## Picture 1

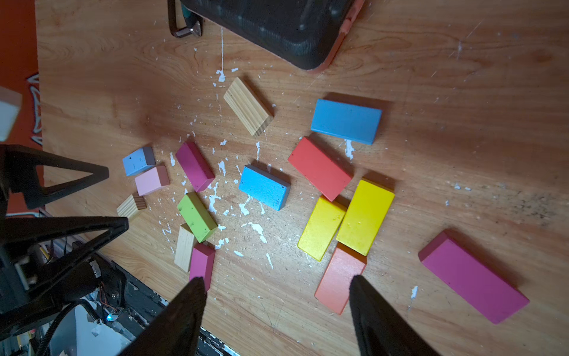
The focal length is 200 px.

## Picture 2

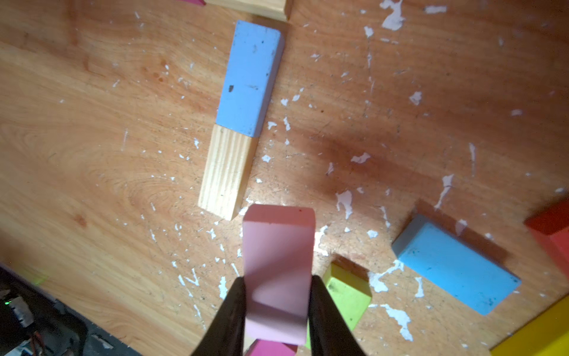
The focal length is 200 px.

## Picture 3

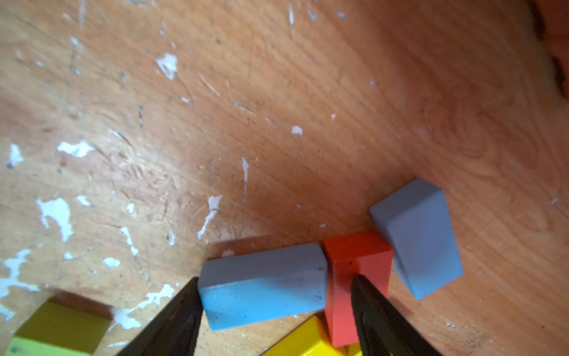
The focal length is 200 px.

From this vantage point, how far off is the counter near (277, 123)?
That's 8.0 centimetres.

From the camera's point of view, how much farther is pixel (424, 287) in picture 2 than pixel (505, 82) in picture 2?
2.9 centimetres, approximately.

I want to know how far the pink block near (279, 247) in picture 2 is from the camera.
Roughly 8.1 centimetres.

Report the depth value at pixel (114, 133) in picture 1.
36.5 centimetres, roughly.

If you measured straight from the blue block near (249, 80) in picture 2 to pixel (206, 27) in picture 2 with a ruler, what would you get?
About 5.6 centimetres apart.

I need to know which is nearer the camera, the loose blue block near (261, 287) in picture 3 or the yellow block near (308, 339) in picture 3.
That's the loose blue block.

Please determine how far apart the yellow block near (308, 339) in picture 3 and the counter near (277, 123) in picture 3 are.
They're about 11.5 centimetres apart.

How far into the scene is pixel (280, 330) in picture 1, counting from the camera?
The depth is 25.2 centimetres.

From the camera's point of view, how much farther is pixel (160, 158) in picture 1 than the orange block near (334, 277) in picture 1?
11.9 centimetres behind.

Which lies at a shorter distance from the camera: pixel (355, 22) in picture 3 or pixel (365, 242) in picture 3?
Should be pixel (355, 22) in picture 3.

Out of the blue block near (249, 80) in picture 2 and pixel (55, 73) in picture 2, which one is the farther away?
Pixel (55, 73) in picture 2 sits farther back.

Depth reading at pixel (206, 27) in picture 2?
The depth is 14.2 centimetres.

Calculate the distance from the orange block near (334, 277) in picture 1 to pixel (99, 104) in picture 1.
Best guess: 48.6 centimetres.

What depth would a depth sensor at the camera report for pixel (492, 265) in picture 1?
16.0 centimetres or so.

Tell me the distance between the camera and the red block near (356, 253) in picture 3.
Looks like 9.2 centimetres.

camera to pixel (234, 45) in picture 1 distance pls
Its depth is about 24.4 centimetres.

